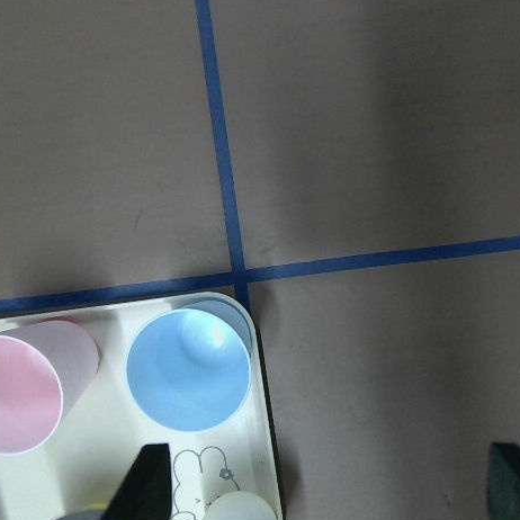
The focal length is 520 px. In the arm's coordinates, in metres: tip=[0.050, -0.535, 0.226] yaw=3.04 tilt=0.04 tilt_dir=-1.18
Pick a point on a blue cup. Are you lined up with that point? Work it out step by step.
Blue cup: at (187, 362)
Going straight down, the gripper lands at: (319, 319)
Error right in the image ≈ -0.098 m
Error up in the image ≈ -0.029 m
Image right, in the arm's axes = (cos(yaw), sin(yaw)) = (cos(3.04), sin(3.04)) = (-0.995, 0.101)
Image up, in the arm's axes = (-sin(yaw), cos(yaw)) = (-0.101, -0.995)
Move = error right · image right + error up · image up = -0.098 · (-0.995, 0.101) + (-0.029) · (-0.101, -0.995) = (0.100, 0.019) m
New position = tip + move = (0.050, -0.535) + (0.100, 0.019) = (0.150, -0.516) m
Distance to move = √(0.100² + 0.019²) = 0.102 m
Lined up (within 0.02 m)? 0.102 ≥ 0.02, so no
